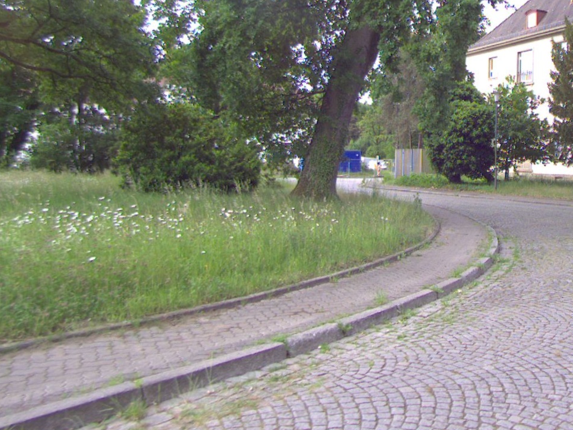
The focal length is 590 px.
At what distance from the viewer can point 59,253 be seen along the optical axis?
21.2ft

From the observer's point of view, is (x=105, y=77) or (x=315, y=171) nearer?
(x=315, y=171)

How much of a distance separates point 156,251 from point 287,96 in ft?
45.5

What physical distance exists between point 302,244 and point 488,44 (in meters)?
47.6

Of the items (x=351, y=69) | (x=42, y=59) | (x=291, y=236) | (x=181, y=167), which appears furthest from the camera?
(x=42, y=59)

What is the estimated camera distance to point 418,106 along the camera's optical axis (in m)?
12.1

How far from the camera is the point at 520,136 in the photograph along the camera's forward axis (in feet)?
114

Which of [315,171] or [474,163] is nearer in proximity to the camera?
[315,171]

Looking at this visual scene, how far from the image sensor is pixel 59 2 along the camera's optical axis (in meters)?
16.9

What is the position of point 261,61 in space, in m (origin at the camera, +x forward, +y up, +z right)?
(18.70, 4.62, -0.76)

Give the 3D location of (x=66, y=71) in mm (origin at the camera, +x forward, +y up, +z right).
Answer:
(23666, 5164, -7986)

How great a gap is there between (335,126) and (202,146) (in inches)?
328

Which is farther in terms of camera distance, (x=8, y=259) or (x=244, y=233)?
(x=244, y=233)

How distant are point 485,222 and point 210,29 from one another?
27.1ft

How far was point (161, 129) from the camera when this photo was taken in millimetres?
24563

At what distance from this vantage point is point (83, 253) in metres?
6.80

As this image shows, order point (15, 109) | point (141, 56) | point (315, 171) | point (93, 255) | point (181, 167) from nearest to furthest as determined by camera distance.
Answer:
1. point (93, 255)
2. point (315, 171)
3. point (141, 56)
4. point (181, 167)
5. point (15, 109)

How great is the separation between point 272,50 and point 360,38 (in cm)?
339

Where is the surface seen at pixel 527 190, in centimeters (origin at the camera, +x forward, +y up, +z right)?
(2851, 115, 1220)

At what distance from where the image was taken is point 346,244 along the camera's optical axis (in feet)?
30.3

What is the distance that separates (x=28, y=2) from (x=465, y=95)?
24.9 metres

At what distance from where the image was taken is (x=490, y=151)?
34.5 metres

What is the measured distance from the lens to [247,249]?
26.8 feet
